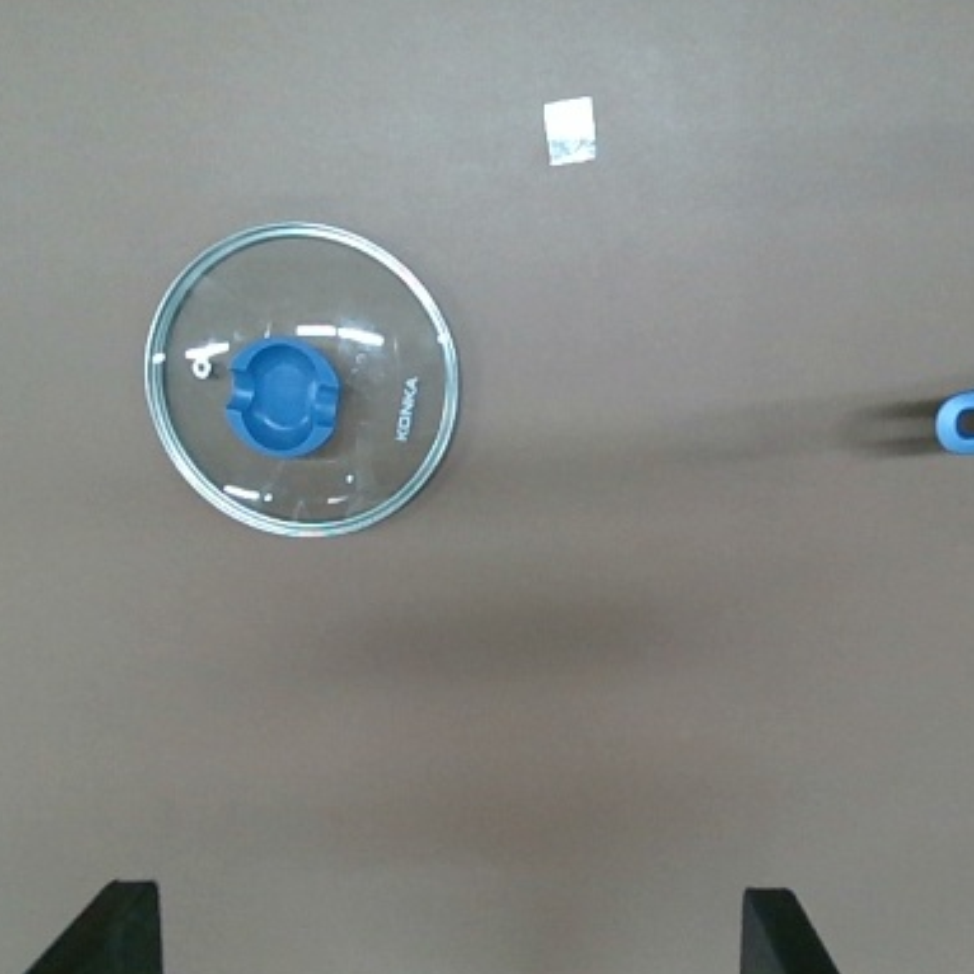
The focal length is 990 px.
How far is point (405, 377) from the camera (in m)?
0.542
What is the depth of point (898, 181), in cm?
51.7
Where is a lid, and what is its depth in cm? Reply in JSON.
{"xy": [286, 397], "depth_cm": 49.3}
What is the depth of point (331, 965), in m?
0.639
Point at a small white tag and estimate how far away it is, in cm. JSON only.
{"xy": [570, 133], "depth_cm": 51.2}
